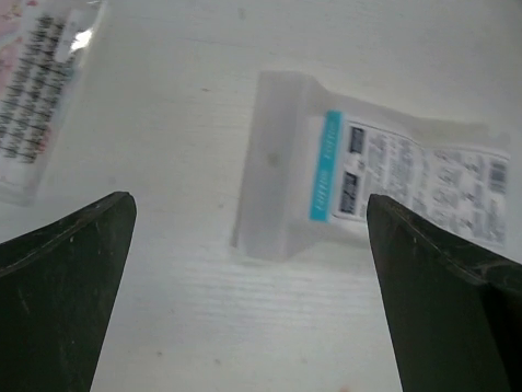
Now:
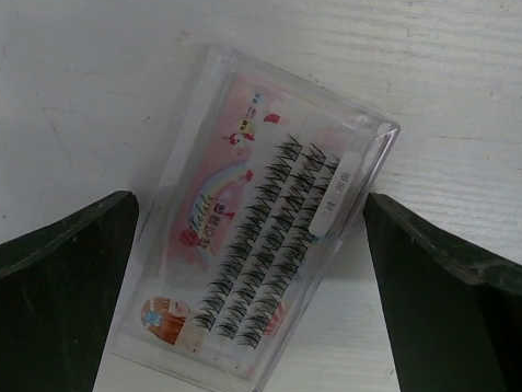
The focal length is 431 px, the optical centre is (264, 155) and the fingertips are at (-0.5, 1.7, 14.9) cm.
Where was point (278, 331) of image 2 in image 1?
[47, 148]
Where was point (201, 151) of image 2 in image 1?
out of view
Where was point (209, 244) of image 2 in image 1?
out of view
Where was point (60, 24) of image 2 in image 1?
out of view
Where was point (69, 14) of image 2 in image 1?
out of view
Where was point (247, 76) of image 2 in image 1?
out of view
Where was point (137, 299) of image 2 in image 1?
out of view
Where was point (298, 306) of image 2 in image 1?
[58, 127]
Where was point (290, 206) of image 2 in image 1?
[49, 58]
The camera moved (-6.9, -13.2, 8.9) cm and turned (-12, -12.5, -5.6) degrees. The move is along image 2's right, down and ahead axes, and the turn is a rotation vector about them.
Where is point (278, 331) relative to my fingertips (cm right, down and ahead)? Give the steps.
In image 1: (47, 148)
Lens distortion: small
With the camera's turn undone = (47, 148) rotated by (12, 12.5, 5.6) degrees = (156, 44)
Disparity in y = 44 - 331 = -287 px
Pixels from centre = 44 - 155 = -111 px
Depth = (focal length * move down - pixels from centre * move ahead) / disparity = (431 * (-13.2) - (-111) * 8.9) / (-287) = (-5689.2 - (-987.9)) / (-287) = -4701.3 / (-287) = 16.4 cm
Right of the camera = (x - centre x) * depth / focal length = (278 - 264) * 16.4 / 431 = 0.5 cm
Down from the camera = (y - centre y) * depth / focal length = (331 - 155) * 16.4 / 431 = 6.7 cm
Offset = (right, down, depth) - fingertips = (0.5, 6.7, 16.4) - (-0.5, 1.7, 14.9) = (1.0, 5.0, 1.5) cm
Between the fingers? no
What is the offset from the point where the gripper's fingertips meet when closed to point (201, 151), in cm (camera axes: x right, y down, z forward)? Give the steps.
In image 1: out of view, so can't triangulate
Estimated depth: about 14.9 cm
Right of the camera = (x - centre x) * depth / focal length = (201 - 264) * 14.9 / 431 = -2.2 cm
Down from the camera = (y - centre y) * depth / focal length = (151 - 155) * 14.9 / 431 = -0.1 cm
Offset = (right, down, depth) - fingertips = (-2.2, -0.1, 14.9) - (-0.5, 1.7, 14.9) = (-1.7, -1.8, 0.0) cm
Between the fingers? maybe
